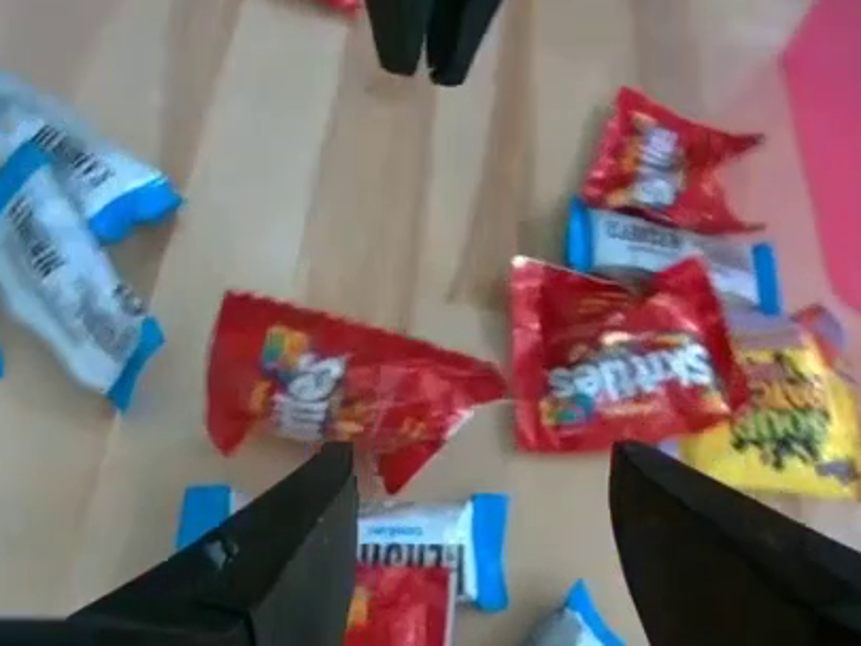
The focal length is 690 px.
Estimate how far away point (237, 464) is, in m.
0.206
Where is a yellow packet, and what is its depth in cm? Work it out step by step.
Position in the image: (791, 447)
Endpoints: (741, 329), (785, 491)
Size in the image = √((785 - 741)² + (491 - 329)²) = 168 px
Real size ≈ 5.9 cm
Depth = focal length × real size / size in the image = 690 × 5.9 / 168 = 24.2 cm
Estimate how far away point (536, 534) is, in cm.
21.7
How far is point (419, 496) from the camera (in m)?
0.214
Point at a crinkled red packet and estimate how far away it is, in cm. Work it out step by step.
Position in the image: (315, 375)
Endpoints: (209, 366), (459, 428)
Size in the image = √((459 - 209)² + (428 - 366)²) = 258 px
Real size ≈ 6.0 cm
Depth = focal length × real size / size in the image = 690 × 6.0 / 258 = 16.0 cm
